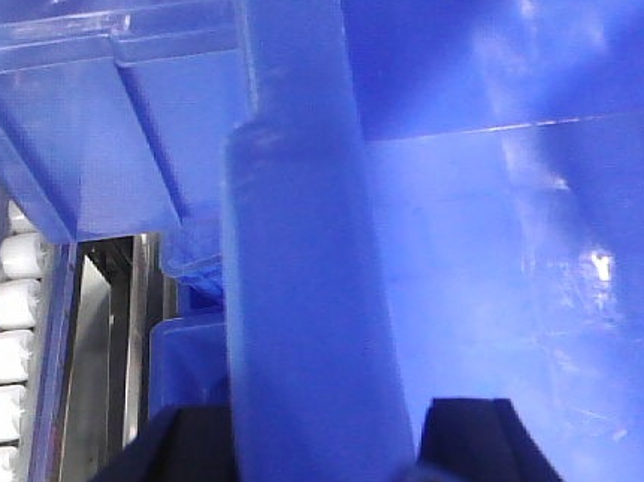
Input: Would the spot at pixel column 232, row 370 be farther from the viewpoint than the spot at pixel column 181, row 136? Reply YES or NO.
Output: NO
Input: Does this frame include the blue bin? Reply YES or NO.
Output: YES
